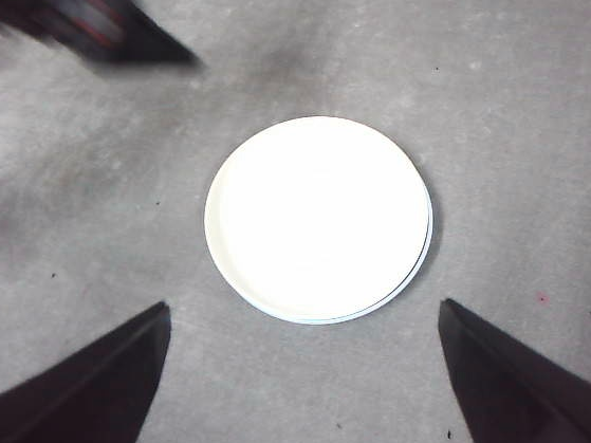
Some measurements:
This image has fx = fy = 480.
Q: If the end effector travels 70 centimeters straight along where it's pointed, does it stop short of the white plate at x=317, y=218? Answer yes or no.
A: no
Q: Left or right of the claw is the white plate? Tell me briefly.
A: Looks like right.
